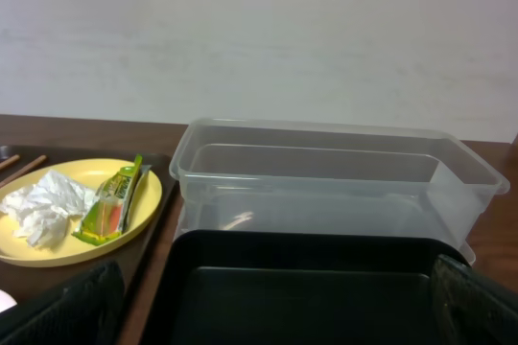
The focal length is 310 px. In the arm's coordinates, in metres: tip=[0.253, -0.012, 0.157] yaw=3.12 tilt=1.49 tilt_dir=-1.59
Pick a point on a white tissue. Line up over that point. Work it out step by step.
White tissue: pixel (47, 210)
Where the gripper would land: below the picture
Error right in the picture: about -0.228 m
Error up in the picture: about 0.194 m
Picture right, in the arm's axes = (cos(yaw), sin(yaw)) = (cos(3.12), sin(3.12)) = (-1.000, 0.022)
Picture up, in the arm's axes = (-sin(yaw), cos(yaw)) = (-0.022, -1.000)
Move = error right * picture right + error up * picture up = -0.228 * (-1.000, 0.022) + 0.194 * (-0.022, -1.000) = (0.224, -0.199) m
Target = tip + move = (0.253, -0.012) + (0.224, -0.199) = (0.477, -0.211) m
Length of the move = sqrt(0.224^2 + (-0.199)^2) = 0.300 m
Lined up before moving (within 0.02 m)? 0.300 >= 0.02, so no
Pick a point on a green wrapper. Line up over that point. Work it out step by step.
Green wrapper: pixel (114, 203)
Where the gripper would land: below the picture
Error right in the picture: about -0.170 m
Error up in the picture: about 0.218 m
Picture right, in the arm's axes = (cos(yaw), sin(yaw)) = (cos(3.12), sin(3.12)) = (-1.000, 0.022)
Picture up, in the arm's axes = (-sin(yaw), cos(yaw)) = (-0.022, -1.000)
Move = error right * picture right + error up * picture up = -0.170 * (-1.000, 0.022) + 0.218 * (-0.022, -1.000) = (0.165, -0.222) m
Target = tip + move = (0.253, -0.012) + (0.165, -0.222) = (0.418, -0.234) m
Length of the move = sqrt(0.165^2 + (-0.222)^2) = 0.277 m
Lined up before moving (within 0.02 m)? 0.277 >= 0.02, so no
